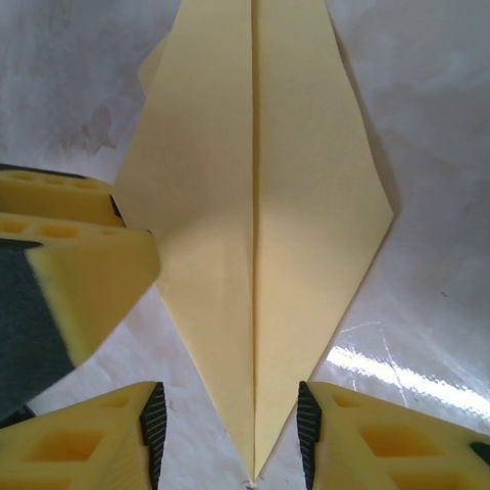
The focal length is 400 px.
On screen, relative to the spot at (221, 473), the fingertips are higher.
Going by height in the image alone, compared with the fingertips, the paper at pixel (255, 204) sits higher.
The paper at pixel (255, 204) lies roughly 8 cm from the fingertips.
